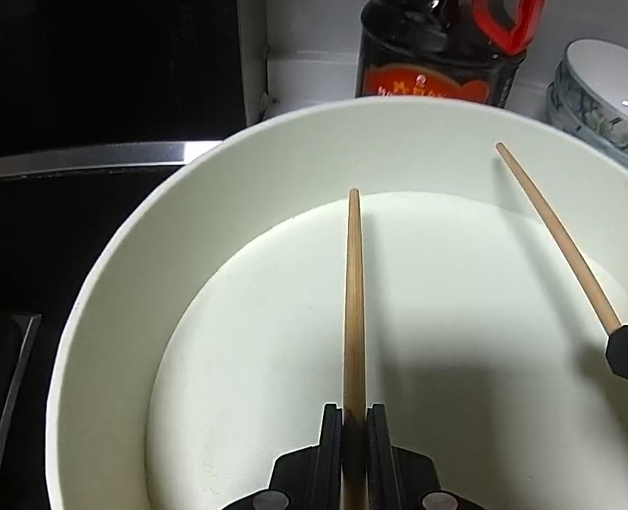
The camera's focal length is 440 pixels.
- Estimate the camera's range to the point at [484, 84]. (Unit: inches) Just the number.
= 8.7
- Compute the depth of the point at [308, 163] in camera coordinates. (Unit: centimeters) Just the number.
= 21.5
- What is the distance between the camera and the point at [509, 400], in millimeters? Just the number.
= 172
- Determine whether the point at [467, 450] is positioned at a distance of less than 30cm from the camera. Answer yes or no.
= yes
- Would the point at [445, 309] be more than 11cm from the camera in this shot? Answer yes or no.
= yes
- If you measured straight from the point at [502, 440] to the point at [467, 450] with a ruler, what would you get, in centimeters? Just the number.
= 1.7
